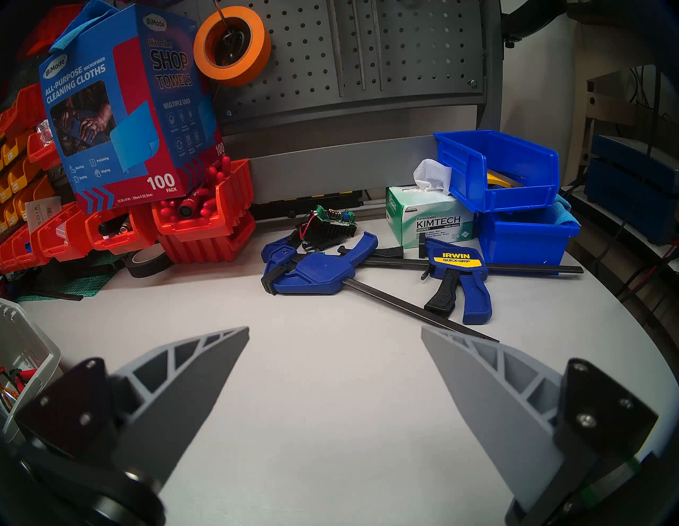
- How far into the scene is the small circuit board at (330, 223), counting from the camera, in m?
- 0.438 metres
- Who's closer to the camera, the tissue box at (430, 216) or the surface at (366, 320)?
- the surface at (366, 320)
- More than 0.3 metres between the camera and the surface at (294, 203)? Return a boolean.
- true
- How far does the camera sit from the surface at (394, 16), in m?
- 0.337 metres
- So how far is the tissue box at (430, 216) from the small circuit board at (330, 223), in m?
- 0.162 metres
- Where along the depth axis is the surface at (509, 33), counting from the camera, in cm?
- 32.5 centimetres
